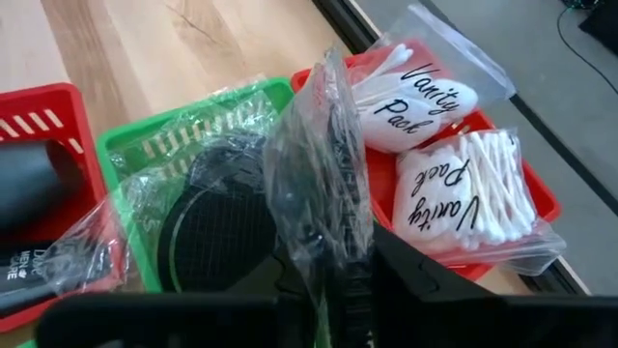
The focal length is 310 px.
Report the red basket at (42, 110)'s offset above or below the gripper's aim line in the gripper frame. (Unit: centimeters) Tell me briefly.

Move 2.9cm up.

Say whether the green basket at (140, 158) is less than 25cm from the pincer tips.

yes

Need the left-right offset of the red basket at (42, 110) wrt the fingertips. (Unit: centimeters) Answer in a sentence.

Relative to the jaws, the side-to-side position of the red basket at (42, 110) is 15.6cm to the left.

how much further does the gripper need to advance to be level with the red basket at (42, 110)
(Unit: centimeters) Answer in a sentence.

Along the gripper's pointing direction, the red basket at (42, 110) lies ahead of the fingertips by 7.4cm.

